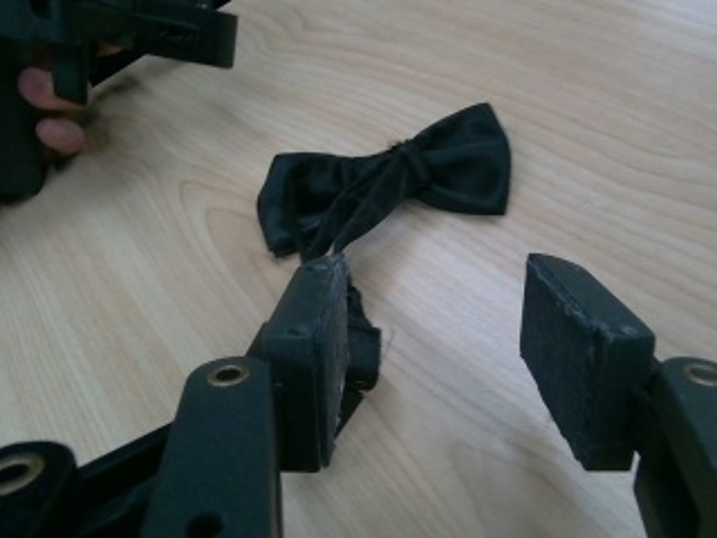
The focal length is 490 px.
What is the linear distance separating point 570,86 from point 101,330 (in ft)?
0.700

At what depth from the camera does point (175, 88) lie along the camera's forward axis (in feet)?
0.962

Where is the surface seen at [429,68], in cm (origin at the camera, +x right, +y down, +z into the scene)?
(3.5, -9.8, 23.5)

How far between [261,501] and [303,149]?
19.3 cm

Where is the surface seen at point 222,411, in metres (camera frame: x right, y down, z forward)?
(-0.017, 0.018, 0.063)

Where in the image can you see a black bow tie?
(395, 178)

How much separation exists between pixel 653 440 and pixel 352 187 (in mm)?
119

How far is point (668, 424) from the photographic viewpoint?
0.202 ft

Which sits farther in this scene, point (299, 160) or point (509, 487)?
point (299, 160)

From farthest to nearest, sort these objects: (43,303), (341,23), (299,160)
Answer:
(341,23) → (43,303) → (299,160)

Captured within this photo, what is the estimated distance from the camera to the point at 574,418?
7.7 centimetres

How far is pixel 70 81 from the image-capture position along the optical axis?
0.201 metres

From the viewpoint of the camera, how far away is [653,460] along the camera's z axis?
66 mm

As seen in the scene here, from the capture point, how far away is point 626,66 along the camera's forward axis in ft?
0.648

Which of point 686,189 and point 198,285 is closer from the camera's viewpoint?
point 686,189

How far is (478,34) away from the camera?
9.46 inches

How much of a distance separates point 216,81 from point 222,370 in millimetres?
252

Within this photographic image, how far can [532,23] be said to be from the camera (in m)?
0.234
